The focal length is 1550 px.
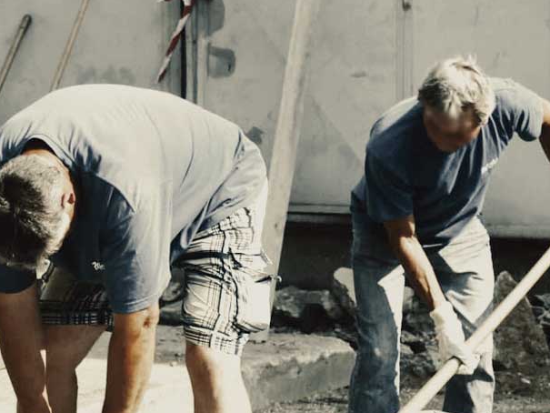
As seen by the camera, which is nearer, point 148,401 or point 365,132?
point 148,401

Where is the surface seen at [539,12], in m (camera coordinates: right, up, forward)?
(1.27, 0.93, 7.47)

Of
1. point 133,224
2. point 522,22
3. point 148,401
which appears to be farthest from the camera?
point 522,22

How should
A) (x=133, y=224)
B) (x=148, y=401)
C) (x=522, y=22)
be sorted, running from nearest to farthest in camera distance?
(x=133, y=224)
(x=148, y=401)
(x=522, y=22)

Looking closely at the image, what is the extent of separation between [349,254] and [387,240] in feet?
10.3

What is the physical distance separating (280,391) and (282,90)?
5.49ft

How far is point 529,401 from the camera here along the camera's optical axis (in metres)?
6.95

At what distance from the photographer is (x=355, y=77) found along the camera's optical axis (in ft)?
25.7

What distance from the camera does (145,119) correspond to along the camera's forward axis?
393 centimetres

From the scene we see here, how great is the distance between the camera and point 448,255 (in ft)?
16.4

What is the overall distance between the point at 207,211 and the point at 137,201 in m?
0.59

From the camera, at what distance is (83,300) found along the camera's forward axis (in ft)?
14.0

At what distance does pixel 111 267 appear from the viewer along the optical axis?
3669mm

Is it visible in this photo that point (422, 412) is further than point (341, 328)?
No

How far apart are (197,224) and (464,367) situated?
1.00 meters

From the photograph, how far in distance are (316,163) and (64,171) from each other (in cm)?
438

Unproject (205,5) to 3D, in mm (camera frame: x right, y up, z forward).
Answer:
(-362, 1037, 8072)

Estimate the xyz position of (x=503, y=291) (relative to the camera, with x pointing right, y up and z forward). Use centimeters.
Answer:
(109, -40, 734)

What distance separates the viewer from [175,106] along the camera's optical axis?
415 cm

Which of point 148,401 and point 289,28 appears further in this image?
point 289,28

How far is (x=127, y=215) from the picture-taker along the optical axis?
143 inches

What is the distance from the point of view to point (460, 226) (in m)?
5.00

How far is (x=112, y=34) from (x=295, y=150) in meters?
1.39
